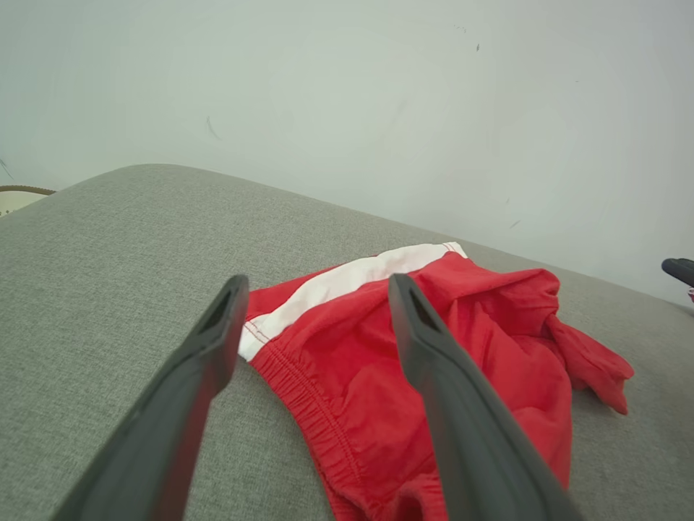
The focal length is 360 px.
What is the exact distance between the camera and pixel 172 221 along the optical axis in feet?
0.997

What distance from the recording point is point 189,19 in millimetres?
492

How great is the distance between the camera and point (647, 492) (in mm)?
209

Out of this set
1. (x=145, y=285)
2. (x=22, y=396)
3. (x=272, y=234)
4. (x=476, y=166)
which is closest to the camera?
(x=22, y=396)

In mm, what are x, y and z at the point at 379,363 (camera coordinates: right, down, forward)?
(18, 60, 208)

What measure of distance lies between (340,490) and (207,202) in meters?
0.294

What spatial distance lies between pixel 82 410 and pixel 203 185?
0.291 m

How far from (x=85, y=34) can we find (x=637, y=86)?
848mm

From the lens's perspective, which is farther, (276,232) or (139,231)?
(276,232)

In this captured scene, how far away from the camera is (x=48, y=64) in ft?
1.713

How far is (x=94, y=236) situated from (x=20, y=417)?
0.517ft

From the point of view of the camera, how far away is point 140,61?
51.9cm

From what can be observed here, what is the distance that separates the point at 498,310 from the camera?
0.244m

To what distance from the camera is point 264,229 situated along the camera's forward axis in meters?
0.328

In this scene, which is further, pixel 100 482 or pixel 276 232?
pixel 276 232

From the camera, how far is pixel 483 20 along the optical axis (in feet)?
1.593

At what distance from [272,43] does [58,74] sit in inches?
15.10

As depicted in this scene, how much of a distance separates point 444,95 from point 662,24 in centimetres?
29.9

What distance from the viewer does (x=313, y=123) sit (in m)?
0.554

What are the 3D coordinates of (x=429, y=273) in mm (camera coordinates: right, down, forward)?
(54, 8, 242)

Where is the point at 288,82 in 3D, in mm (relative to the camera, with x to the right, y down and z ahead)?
(-93, -277, 529)

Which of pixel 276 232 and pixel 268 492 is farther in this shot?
pixel 276 232

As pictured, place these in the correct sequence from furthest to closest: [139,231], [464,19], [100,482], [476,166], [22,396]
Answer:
[476,166]
[464,19]
[139,231]
[22,396]
[100,482]
